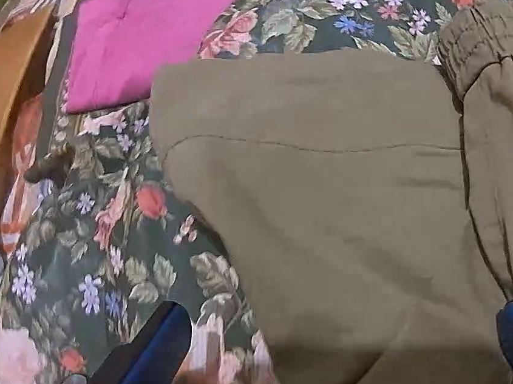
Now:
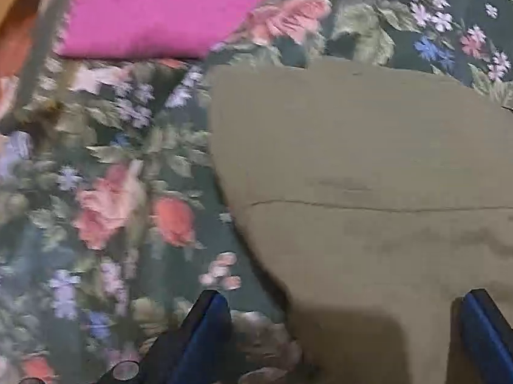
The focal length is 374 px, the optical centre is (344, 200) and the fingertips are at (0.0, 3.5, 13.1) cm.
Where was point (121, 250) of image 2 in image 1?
[120, 237]
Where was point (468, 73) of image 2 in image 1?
[388, 34]
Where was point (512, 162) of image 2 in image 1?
[418, 105]
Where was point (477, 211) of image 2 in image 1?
[379, 151]
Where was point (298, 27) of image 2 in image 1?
[234, 42]
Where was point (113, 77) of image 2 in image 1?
[111, 119]
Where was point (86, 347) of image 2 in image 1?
[108, 329]
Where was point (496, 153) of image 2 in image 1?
[399, 99]
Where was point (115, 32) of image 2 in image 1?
[107, 84]
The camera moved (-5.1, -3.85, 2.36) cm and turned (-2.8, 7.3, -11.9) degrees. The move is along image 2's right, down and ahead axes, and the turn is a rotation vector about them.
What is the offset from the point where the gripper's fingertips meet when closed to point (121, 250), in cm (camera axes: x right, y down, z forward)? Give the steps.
In image 1: (120, 237)
Lens distortion: too large to triangulate
Estimated depth ≈ 13.9 cm
Right of the camera ≈ -9.6 cm
Down from the camera ≈ 2.2 cm
From the fingertips = (right, down, depth) − fingertips = (-9.6, 2.2, 13.9) − (0.0, 3.5, 13.1) = (-9.6, -1.3, 0.8) cm
Between the fingers? no
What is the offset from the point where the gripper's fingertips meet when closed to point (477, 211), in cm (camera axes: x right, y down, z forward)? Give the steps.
In image 1: (379, 151)
Lens distortion: small
Corrected for the turn = (379, 151) rotated by (2.8, -7.3, 11.9) degrees = (343, 136)
Parallax in x = 343 − 477 = -134 px
Pixels from centre = 343 − 344 = -1 px
Depth = (focal length × move right − pixels from centre × move ahead) ÷ parallax = (374 × (-5.1) − (-1) × 2.36) ÷ (-134) = (-1907.4 − (-2.36)) ÷ (-134) = -1905.04 ÷ (-134) = 14.2 cm
Right of the camera ≈ 5.3 cm
Down from the camera ≈ 0.5 cm
From the fingertips = (right, down, depth) − fingertips = (5.3, 0.5, 14.2) − (0.0, 3.5, 13.1) = (5.3, -3.0, 1.1) cm
Between the fingers? no
